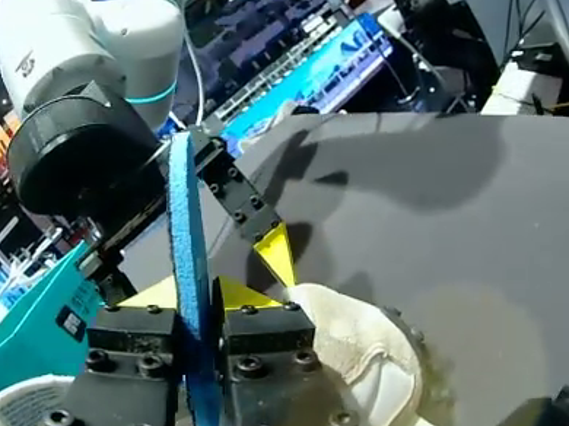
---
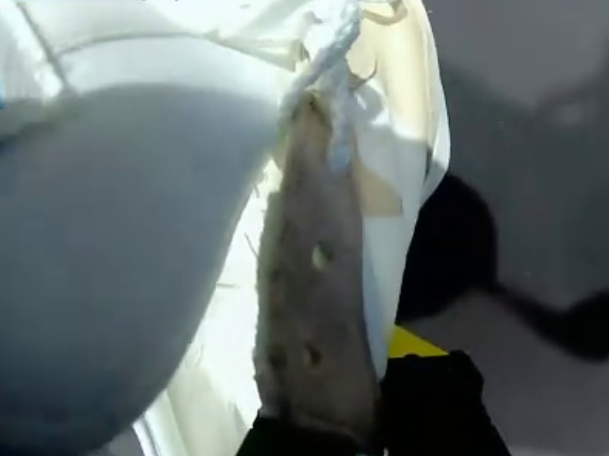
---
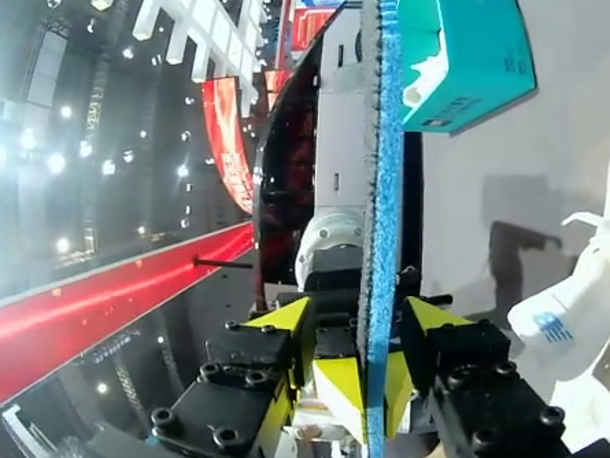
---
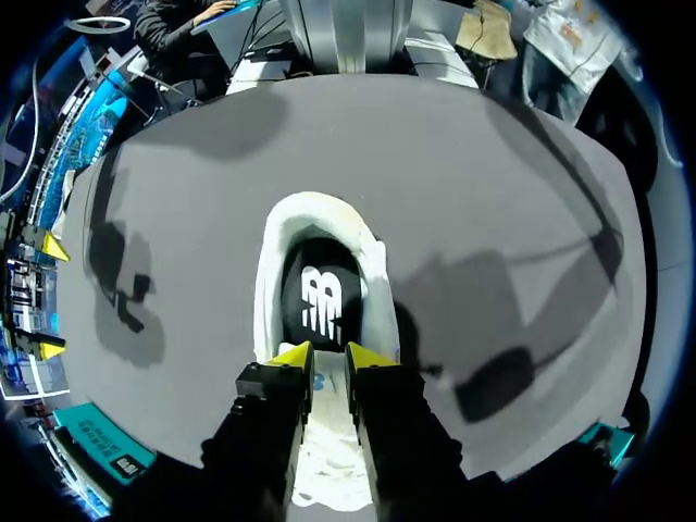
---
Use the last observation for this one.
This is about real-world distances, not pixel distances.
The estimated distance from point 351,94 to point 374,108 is 1.7 in.
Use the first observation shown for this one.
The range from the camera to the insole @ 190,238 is 3.7 in.
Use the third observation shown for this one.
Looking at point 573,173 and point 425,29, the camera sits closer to point 573,173.
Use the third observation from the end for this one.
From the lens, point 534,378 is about 5.1 in away.
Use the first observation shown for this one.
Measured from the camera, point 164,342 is 2.9 in away.
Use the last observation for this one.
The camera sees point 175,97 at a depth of 46.9 in.
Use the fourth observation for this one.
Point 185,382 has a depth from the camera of 8.0 in.
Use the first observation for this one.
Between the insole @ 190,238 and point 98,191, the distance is 4.0 in.
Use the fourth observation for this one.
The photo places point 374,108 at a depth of 9.4 in.
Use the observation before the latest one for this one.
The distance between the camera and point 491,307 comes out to 17.1 in.
